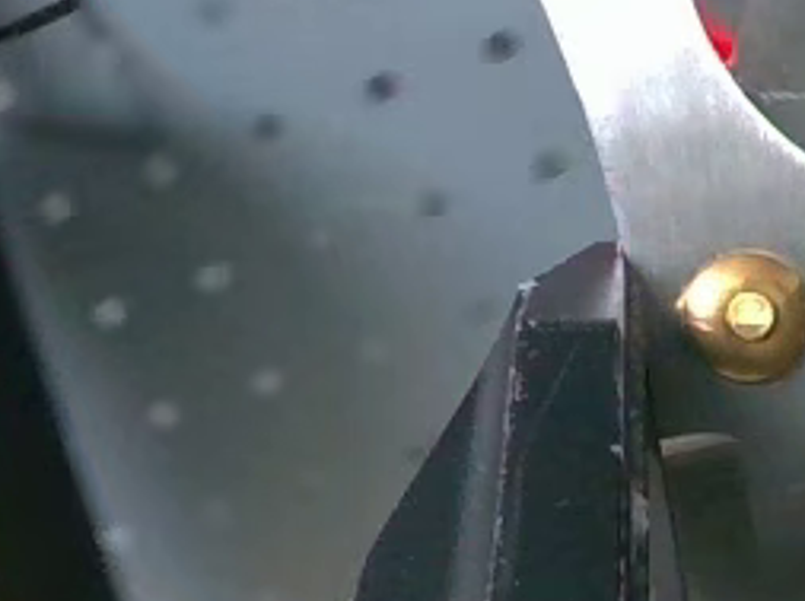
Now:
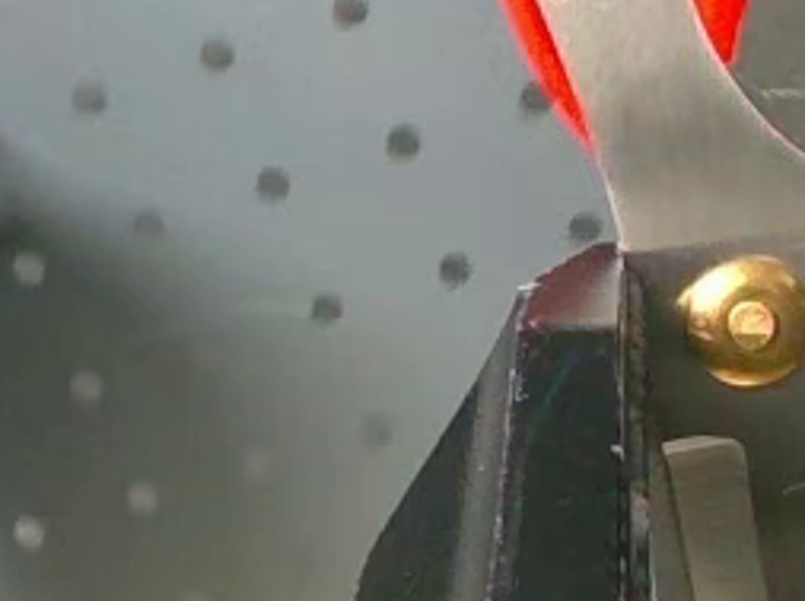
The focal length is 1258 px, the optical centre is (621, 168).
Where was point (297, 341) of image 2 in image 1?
[404, 237]
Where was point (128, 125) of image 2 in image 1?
[248, 35]
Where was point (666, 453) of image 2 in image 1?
moved
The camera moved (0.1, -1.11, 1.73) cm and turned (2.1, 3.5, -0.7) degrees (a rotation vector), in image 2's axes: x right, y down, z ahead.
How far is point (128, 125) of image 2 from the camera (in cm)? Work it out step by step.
Same point in image 1: (248, 35)
Lens distortion: small
Without the rotation = (248, 35) rotated by (-2.1, -3.5, 0.7) degrees = (166, 74)
Shift in y = 74 - 125 = -51 px
Pixels from centre = 74 - 168 = -94 px
Depth = (focal length * move down - pixels from centre * move ahead) / shift = (1258 * (-1.11) - (-94) * 1.73) / (-51) = (-1396.38 - (-162.62)) / (-51) = -1233.76 / (-51) = 24.2 cm
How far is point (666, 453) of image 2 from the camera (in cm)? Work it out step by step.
Same point in image 1: it moved, so can't triangulate
Depth by eye ~ 9.9 cm
